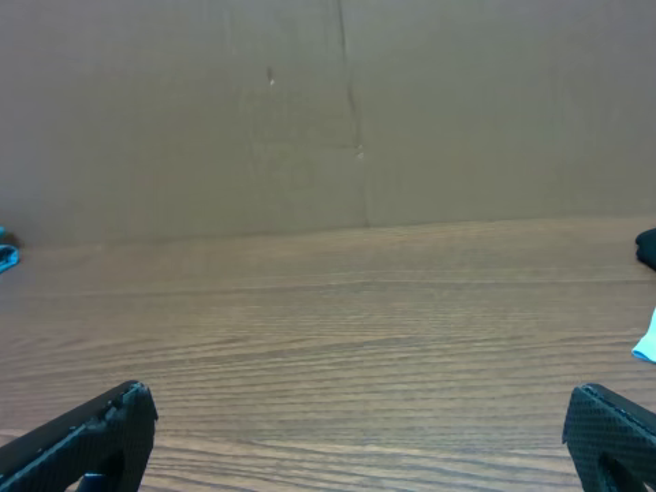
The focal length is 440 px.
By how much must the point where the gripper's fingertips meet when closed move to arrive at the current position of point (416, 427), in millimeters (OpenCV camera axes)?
(56, 94, 216)

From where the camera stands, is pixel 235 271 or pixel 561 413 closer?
pixel 561 413

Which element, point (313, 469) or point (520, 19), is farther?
point (520, 19)

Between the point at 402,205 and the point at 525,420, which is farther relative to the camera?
the point at 402,205

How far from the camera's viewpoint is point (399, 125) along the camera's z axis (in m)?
0.564

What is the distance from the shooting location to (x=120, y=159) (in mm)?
672

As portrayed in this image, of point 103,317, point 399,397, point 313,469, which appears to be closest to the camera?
point 313,469

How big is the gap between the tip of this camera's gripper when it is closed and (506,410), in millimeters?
258

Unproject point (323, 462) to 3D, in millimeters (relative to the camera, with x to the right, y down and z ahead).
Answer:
(-3, 146, 299)

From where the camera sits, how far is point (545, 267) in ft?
1.531

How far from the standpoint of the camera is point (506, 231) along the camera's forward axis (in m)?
0.556

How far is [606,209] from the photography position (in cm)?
55.4

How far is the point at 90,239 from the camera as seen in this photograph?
29.88 inches

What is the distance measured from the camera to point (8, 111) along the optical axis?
674 mm

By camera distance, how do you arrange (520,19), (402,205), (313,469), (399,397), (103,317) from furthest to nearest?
(402,205) > (103,317) > (520,19) > (399,397) > (313,469)

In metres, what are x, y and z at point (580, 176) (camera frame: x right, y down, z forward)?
(0.323, -0.088, 0.543)

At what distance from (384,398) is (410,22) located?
16.39 inches

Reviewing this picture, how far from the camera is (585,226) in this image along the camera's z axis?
0.535 m

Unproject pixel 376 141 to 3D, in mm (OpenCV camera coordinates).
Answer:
(65, -138, 581)

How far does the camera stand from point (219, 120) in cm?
61.2

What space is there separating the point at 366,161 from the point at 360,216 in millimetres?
81

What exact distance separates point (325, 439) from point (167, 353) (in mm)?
204

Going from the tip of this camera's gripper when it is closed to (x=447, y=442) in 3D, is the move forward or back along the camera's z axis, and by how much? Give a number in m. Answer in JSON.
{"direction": "forward", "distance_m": 0.199}

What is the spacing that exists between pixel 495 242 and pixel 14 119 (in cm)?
70.5

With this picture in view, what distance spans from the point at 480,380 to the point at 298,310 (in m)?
0.204

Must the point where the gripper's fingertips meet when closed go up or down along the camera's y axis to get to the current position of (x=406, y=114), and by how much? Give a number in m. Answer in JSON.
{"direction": "up", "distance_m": 0.202}

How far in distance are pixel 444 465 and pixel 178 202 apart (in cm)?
54.7
